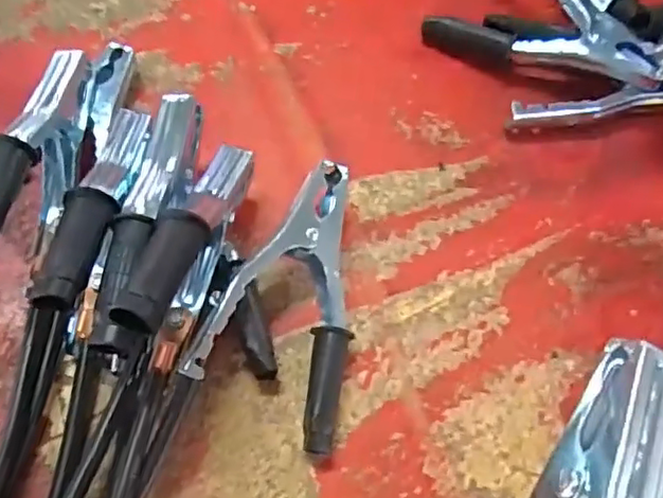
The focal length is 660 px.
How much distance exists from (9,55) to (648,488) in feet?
1.37

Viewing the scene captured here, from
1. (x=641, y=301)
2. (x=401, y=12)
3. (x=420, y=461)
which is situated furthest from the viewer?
(x=401, y=12)

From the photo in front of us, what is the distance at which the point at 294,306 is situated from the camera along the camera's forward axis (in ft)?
1.18

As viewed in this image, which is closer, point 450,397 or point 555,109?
point 450,397

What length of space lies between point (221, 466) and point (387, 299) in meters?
0.12

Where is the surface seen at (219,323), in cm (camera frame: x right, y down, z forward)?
(-5.3, 3.5, 30.7)

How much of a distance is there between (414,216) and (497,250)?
0.05 m

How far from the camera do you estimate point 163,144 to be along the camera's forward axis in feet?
1.07

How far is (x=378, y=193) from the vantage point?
39.4 centimetres

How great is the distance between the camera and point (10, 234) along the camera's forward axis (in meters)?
0.36

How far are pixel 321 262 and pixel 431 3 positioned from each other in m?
0.24

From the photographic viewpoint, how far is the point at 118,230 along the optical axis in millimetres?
284

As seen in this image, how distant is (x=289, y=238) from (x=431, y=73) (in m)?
0.18

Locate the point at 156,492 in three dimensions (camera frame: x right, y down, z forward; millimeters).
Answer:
(-84, 116, 307)

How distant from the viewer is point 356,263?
0.37 meters

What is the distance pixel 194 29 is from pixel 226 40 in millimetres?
23

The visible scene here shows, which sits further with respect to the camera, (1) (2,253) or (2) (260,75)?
(2) (260,75)

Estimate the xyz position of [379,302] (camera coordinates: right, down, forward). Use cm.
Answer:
(2.6, 2.9, 36.2)

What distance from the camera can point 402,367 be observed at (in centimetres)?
34.8

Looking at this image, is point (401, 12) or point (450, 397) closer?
point (450, 397)

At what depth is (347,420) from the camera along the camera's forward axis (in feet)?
1.09

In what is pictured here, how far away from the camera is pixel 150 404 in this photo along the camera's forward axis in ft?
0.97

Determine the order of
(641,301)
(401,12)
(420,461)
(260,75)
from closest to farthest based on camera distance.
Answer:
1. (420,461)
2. (641,301)
3. (260,75)
4. (401,12)
